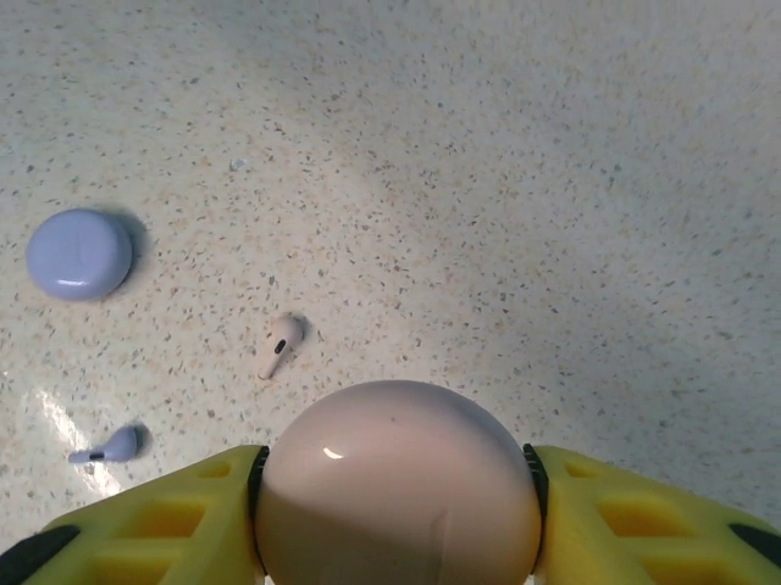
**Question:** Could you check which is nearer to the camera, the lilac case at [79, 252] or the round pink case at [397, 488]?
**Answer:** From the camera's viewpoint, the closer of the lilac case at [79, 252] and the round pink case at [397, 488] is the round pink case.

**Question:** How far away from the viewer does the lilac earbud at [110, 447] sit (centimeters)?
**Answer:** The lilac earbud at [110, 447] lies at roughly 22.2 cm from the camera.

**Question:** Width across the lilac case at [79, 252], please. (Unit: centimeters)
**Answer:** From the image, the width of the lilac case at [79, 252] is estimated at 5.0 cm.

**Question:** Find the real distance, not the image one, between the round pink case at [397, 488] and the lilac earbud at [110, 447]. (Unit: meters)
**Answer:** The round pink case at [397, 488] and the lilac earbud at [110, 447] are 0.205 m apart.

